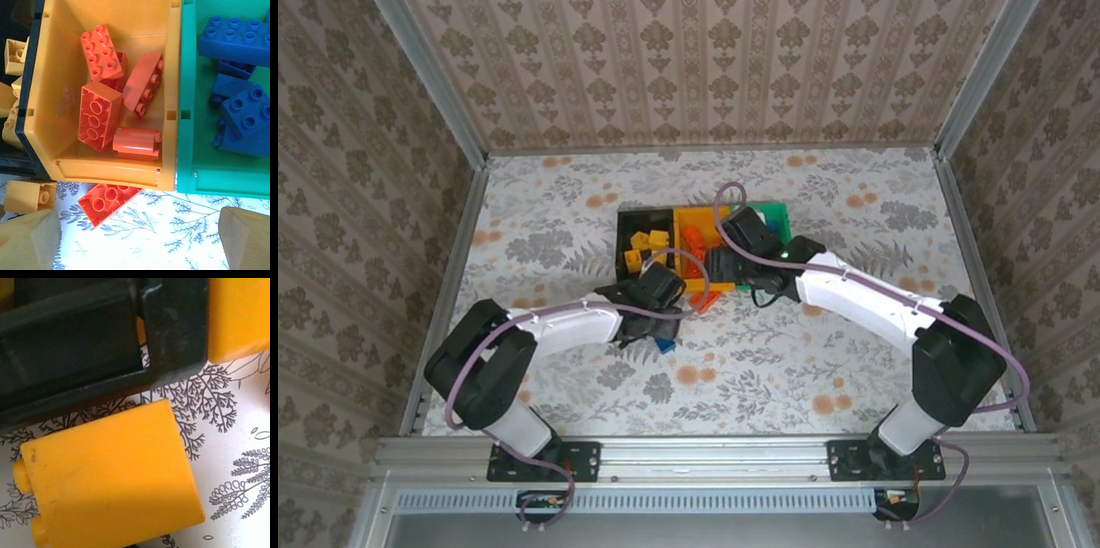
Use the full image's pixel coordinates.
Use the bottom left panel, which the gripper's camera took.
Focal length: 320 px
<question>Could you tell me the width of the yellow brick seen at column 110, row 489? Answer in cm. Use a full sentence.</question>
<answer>The yellow brick seen at column 110, row 489 has a width of 3.8 centimetres.</answer>
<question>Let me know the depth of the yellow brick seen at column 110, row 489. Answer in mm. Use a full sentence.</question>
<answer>The yellow brick seen at column 110, row 489 has a depth from the camera of 77 millimetres.</answer>
